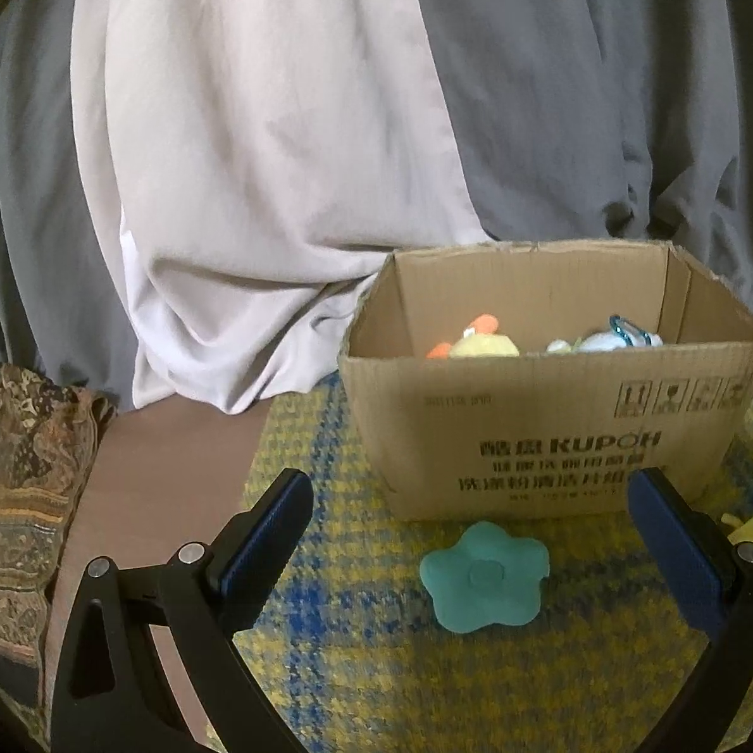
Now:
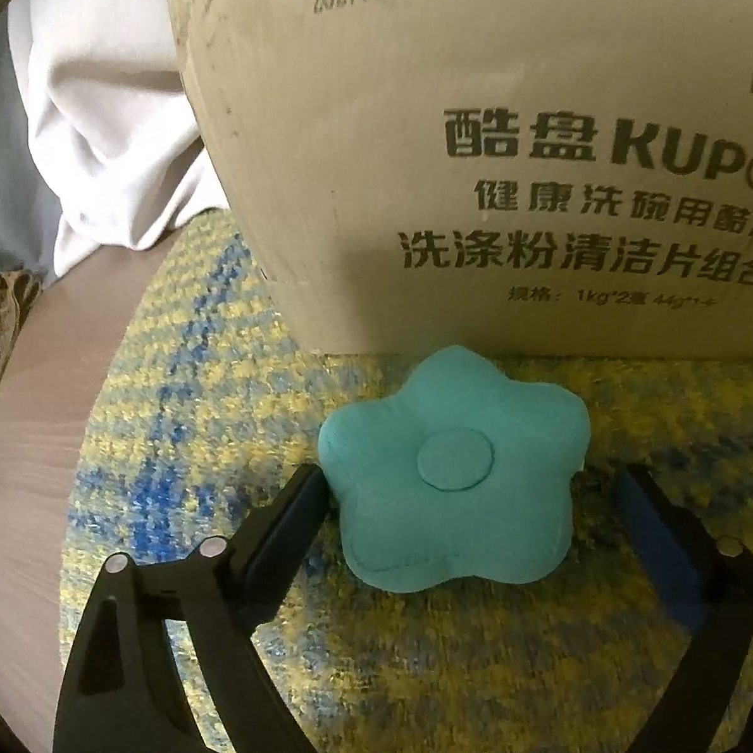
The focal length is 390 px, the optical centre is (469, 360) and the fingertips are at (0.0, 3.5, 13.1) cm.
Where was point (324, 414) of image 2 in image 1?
[414, 553]
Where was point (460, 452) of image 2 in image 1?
[489, 571]
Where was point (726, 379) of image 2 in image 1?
[633, 525]
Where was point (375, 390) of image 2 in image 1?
[441, 541]
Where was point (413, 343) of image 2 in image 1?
[460, 515]
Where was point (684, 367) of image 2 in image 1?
[610, 519]
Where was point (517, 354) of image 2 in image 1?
[515, 520]
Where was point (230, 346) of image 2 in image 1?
[343, 511]
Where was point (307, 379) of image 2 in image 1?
[400, 534]
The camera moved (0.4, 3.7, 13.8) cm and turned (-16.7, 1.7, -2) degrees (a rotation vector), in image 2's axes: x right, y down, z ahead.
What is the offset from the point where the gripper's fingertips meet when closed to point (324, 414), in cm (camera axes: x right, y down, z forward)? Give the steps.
In image 1: (414, 553)
Lens distortion: large, but it mostly cancels out here
With the camera's turn undone = (414, 553) rotated by (16.7, -1.7, 2) degrees = (403, 425)
Disparity in x = 403 - 324 = 79 px
Pixels from centre = 403 - 469 = -66 px
Depth = (focal length * move right - pixels from centre * move ahead) / disparity = (390 * 0.4 - (-66) * 13.8) / 79 = (156 - (-910.8)) / 79 = 1066.8 / 79 = 13.5 cm
Right of the camera ~ -5.3 cm
Down from the camera ~ 2.0 cm
Offset = (right, down, depth) - fingertips = (-5.3, 2.0, 13.5) - (0.0, 3.5, 13.1) = (-5.3, -1.5, 0.4) cm
Between the fingers? no
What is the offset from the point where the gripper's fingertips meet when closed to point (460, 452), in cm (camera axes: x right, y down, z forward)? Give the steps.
In image 1: (489, 571)
Lens distortion: too large to triangulate
Depth by eye ~ 10.3 cm
Right of the camera = (x - centre x) * depth / focal length = (460 - 469) * 10.3 / 390 = -0.2 cm
Down from the camera = (y - centre y) * depth / focal length = (452 - 360) * 10.3 / 390 = 2.4 cm
Offset = (right, down, depth) - fingertips = (-0.2, 2.4, 10.3) - (0.0, 3.5, 13.1) = (-0.2, -1.1, -2.8) cm
Between the fingers? maybe
